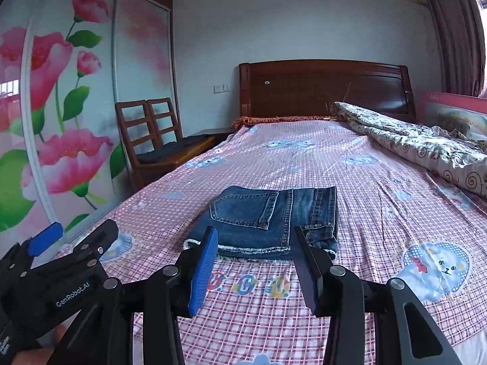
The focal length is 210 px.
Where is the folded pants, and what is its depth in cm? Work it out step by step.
Pixel: (271, 218)
Endpoints: (194, 223), (338, 224)
Size in pixels = sqrt((338 - 194)**2 + (224 - 223)**2) = 144 px
True size ~ 26.1 cm
Distance = focal length * true size / size in pixels = 210 * 26.1 / 144 = 38.1 cm
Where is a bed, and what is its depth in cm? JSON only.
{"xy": [372, 192], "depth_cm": 50.7}
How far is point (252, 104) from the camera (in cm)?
191.3
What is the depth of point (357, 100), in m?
1.72
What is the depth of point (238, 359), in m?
0.17
